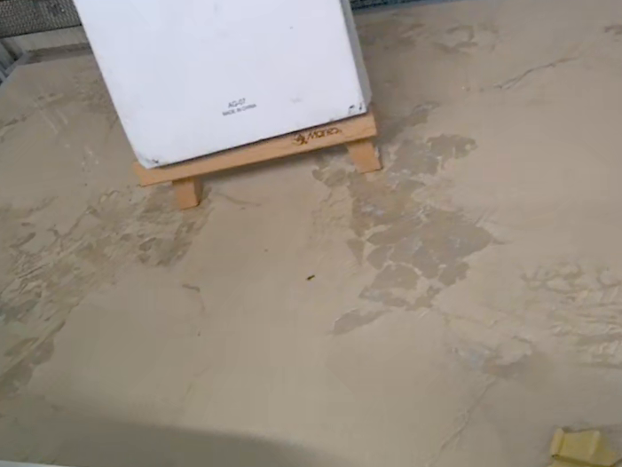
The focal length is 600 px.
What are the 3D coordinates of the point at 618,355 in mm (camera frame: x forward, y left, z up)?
(317, -163, -60)

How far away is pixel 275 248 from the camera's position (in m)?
0.449

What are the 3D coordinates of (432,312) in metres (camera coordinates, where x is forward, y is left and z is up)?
(0.370, -0.075, -0.045)

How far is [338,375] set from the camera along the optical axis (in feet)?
1.198

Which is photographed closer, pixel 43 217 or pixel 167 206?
pixel 167 206

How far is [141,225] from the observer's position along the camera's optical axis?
517 mm

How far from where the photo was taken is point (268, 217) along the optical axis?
471 millimetres

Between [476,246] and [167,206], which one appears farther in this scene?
[167,206]

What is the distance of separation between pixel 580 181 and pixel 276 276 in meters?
0.215

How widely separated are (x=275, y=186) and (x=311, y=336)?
143mm

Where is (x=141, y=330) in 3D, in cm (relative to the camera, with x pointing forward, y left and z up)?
(44.2, 12.4, -6.6)

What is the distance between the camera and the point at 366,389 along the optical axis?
0.354m

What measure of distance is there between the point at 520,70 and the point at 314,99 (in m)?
0.186

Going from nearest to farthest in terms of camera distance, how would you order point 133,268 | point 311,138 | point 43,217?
point 311,138
point 133,268
point 43,217

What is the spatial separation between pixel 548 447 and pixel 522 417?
1.9cm

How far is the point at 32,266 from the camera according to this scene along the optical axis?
20.98 inches

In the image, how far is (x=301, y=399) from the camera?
1.195 ft

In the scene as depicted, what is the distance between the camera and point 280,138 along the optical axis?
43.1 centimetres

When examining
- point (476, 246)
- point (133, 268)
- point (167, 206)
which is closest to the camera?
point (476, 246)

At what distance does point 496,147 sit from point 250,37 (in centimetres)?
19.1

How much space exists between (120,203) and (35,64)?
0.381 meters

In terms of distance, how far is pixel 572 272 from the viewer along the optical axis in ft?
1.164
